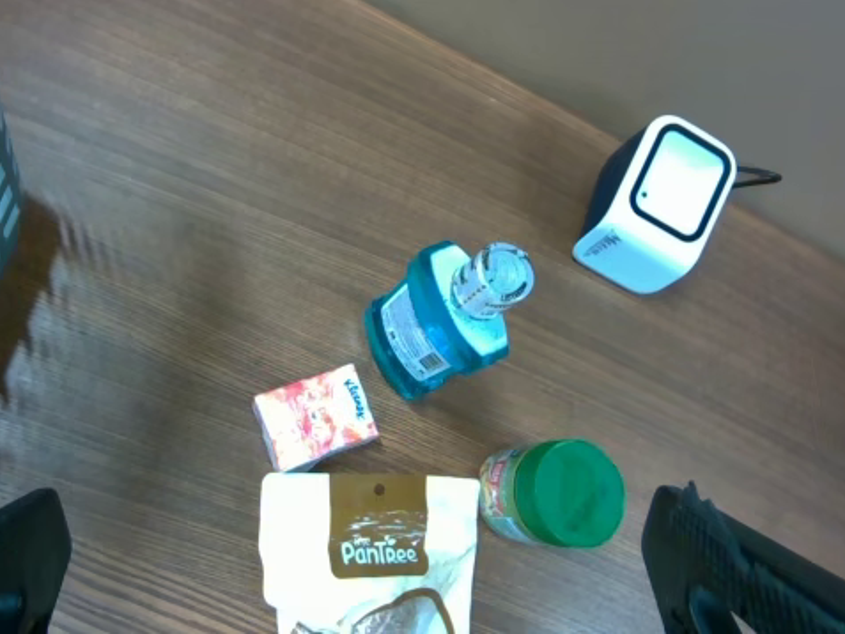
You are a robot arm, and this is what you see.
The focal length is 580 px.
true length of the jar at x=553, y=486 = 91mm.
